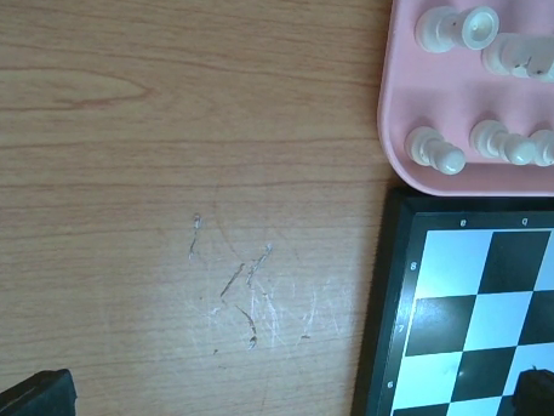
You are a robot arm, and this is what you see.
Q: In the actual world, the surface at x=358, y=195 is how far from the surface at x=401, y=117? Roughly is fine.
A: 37 mm
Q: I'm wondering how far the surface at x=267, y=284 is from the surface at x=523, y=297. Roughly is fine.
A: 124 mm
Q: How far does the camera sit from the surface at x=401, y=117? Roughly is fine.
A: 193 mm
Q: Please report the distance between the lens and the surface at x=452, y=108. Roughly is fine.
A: 197 mm
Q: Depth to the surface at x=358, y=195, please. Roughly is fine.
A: 204 mm
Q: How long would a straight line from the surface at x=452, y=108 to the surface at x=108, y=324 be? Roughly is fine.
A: 170 mm
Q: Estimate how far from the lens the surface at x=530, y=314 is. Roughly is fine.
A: 227 mm
